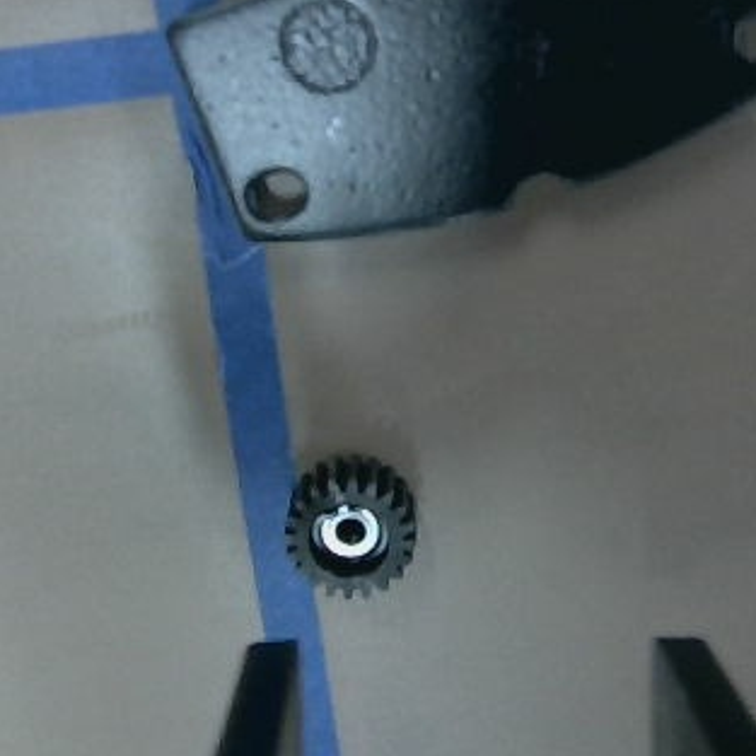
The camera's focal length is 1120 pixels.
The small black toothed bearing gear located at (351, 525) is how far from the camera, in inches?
7.3 in

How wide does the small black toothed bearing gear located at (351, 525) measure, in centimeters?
2.2 cm

